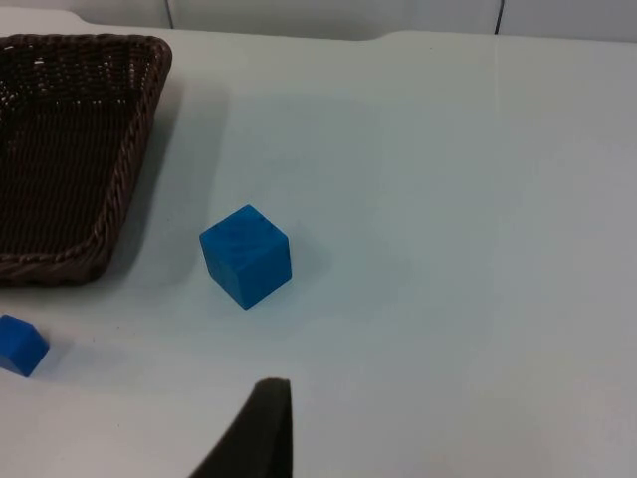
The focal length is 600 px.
Comparing how far the large block at x=245, y=255 and pixel x=383, y=24 are from the camera, the nearer is the large block at x=245, y=255.
The range from the camera to pixel x=256, y=421 is ten centimetres.
The camera sees pixel x=222, y=274 at a depth of forty-six centimetres.
Relative to the camera, pixel x=204, y=369 sits at a depth of forty-three centimetres.
The z-distance from the camera to pixel x=19, y=208 is fifty-three centimetres.
Comparing pixel x=175, y=46 and pixel x=636, y=201, the more distant object is pixel x=175, y=46.
The 3D distance between pixel x=256, y=421 and the large block at x=245, y=255 comes to thirty-five centimetres.
